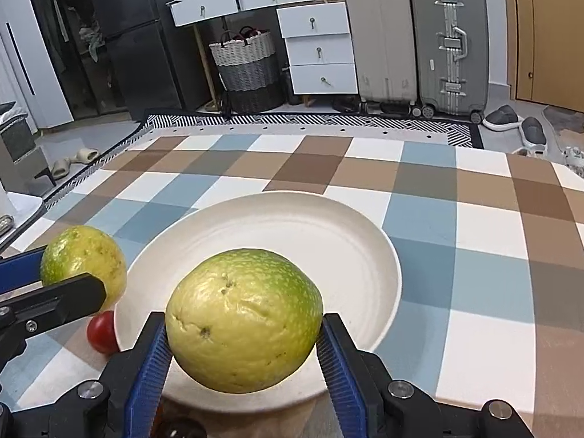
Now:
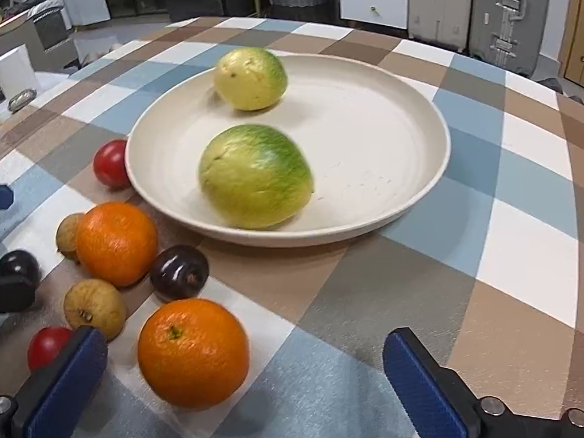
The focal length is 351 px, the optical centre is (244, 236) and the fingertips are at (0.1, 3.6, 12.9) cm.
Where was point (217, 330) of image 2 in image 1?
out of view
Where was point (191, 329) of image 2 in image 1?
out of view
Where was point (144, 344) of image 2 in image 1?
out of view
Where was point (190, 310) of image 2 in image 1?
out of view
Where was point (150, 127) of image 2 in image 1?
[134, 289]
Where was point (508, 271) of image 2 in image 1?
[465, 379]
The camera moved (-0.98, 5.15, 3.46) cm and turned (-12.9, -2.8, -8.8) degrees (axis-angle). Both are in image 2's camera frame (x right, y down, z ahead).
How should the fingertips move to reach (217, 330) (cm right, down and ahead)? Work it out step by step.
Match in image 1: out of view, so can't triangulate
Depth ≈ 12.5 cm
Right of the camera = (x − centre x) × depth / focal length = (217 − 244) × 12.5 / 351 = -1.0 cm
Down from the camera = (y − centre y) × depth / focal length = (330 − 236) × 12.5 / 351 = 3.3 cm
Offset = (right, down, depth) − fingertips = (-1.0, 3.3, 12.5) − (0.1, 3.6, 12.9) = (-1.1, -0.3, -0.4) cm
Between the fingers? yes
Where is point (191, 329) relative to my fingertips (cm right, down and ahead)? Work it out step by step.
Match in image 1: out of view, so can't triangulate
Depth ≈ 12.4 cm
Right of the camera = (x − centre x) × depth / focal length = (191 − 244) × 12.4 / 351 = -1.9 cm
Down from the camera = (y − centre y) × depth / focal length = (329 − 236) × 12.4 / 351 = 3.3 cm
Offset = (right, down, depth) − fingertips = (-1.9, 3.3, 12.4) − (0.1, 3.6, 12.9) = (-2.0, -0.3, -0.5) cm
Between the fingers? maybe
